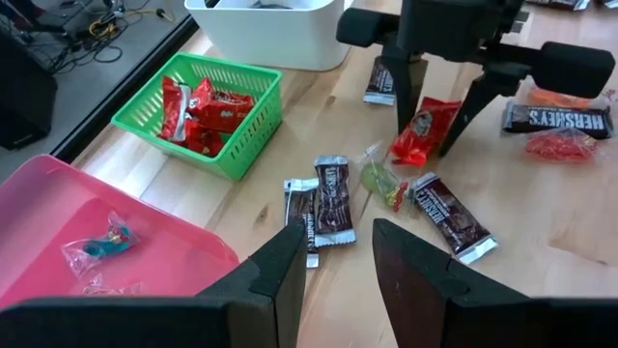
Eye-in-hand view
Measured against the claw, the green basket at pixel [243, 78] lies left.
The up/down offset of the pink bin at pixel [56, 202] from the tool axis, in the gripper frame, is 0.081 m down.
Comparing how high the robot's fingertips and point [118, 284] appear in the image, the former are higher.
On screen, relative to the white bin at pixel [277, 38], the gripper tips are lower.
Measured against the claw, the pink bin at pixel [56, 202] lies left.
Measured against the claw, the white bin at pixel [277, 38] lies left.
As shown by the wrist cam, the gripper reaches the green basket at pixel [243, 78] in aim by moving up.
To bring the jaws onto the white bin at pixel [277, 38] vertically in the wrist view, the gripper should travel 0.082 m up.
